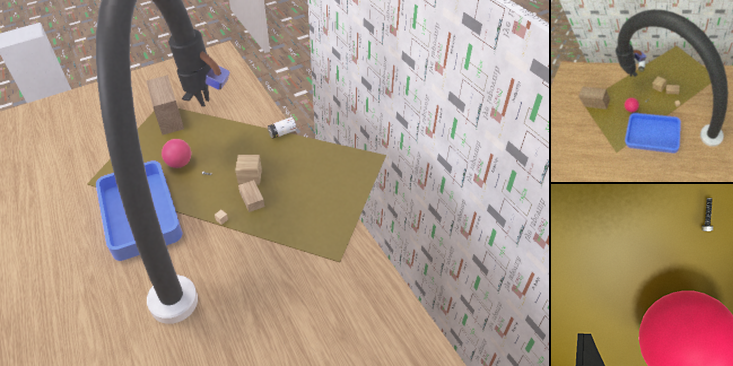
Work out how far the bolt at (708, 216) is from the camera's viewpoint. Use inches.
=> 8.3
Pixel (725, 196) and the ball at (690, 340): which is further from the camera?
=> pixel (725, 196)
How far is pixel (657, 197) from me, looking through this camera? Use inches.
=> 8.2
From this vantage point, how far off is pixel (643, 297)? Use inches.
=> 9.2
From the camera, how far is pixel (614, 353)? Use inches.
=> 9.7
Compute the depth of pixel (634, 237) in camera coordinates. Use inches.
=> 8.5
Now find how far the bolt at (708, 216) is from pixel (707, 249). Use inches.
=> 1.0
